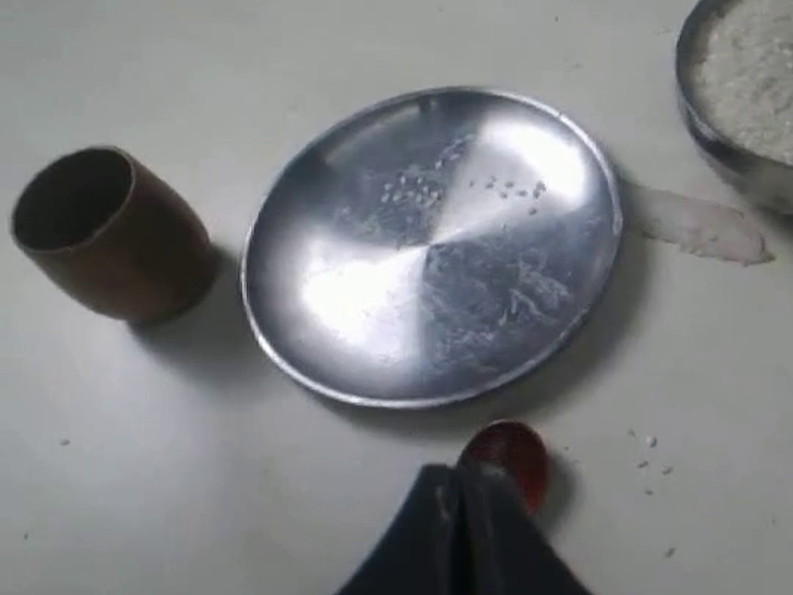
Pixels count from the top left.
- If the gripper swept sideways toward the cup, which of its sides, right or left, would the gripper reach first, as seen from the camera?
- Right
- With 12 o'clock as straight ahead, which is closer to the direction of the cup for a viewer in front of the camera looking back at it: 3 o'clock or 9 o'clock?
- 3 o'clock
